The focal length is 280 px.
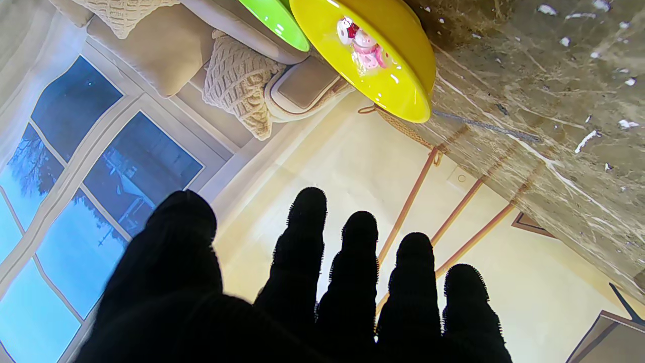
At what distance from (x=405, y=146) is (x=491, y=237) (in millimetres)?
243

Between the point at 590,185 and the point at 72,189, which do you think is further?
the point at 72,189

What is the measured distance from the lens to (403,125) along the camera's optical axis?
20.36 inches

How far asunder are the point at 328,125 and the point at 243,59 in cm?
24.6

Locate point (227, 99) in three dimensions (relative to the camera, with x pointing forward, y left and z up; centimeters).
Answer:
(59.7, 21.5, 18.8)

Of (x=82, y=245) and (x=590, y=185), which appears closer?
(x=590, y=185)

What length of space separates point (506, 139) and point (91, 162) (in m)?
0.782

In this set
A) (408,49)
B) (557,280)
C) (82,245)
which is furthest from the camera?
(82,245)

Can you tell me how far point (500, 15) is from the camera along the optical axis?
152 mm

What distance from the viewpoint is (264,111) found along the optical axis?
0.591 m

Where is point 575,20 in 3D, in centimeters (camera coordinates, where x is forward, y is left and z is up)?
(12.4, -11.5, 7.6)

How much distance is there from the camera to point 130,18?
658mm

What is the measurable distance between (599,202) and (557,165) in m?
0.053

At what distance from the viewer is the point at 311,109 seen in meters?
0.590

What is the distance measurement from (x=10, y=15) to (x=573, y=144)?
111.8cm

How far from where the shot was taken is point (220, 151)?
58.1 centimetres

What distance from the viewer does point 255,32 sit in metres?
0.614

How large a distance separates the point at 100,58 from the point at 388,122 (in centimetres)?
70.3

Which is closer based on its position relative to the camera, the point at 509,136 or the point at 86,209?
the point at 509,136

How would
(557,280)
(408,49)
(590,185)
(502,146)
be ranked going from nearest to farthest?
(408,49), (590,185), (502,146), (557,280)

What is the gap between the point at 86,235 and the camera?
58.8 centimetres

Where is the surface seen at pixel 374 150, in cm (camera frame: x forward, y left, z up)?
(58.8, -10.3, 7.4)

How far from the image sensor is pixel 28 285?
60.2 centimetres
